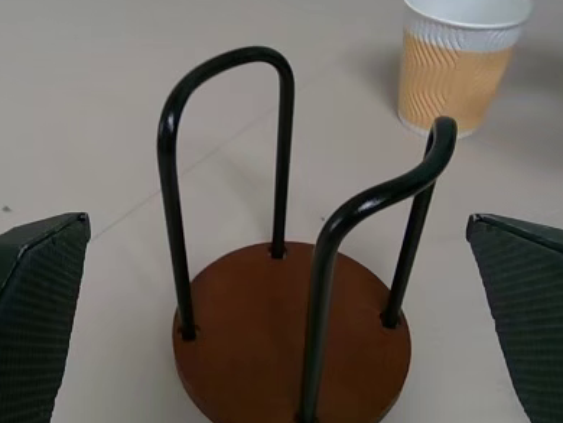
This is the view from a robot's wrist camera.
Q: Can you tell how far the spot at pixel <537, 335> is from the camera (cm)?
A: 8.7 cm
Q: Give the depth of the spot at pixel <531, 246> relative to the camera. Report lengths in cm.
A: 8.9 cm
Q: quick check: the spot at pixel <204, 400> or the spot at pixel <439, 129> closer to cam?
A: the spot at pixel <439, 129>
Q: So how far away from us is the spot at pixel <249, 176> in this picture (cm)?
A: 35.0 cm
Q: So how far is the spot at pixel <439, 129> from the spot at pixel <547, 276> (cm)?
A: 8.8 cm
